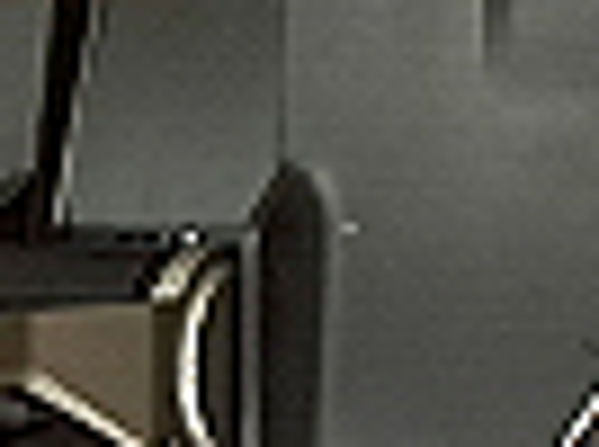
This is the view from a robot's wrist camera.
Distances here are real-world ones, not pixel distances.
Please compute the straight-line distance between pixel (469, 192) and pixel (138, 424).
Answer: 21 cm.
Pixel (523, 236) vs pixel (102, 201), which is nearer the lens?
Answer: Pixel (523, 236).
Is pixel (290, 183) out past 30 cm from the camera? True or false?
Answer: True.
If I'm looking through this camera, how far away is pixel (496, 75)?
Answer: 45 cm.
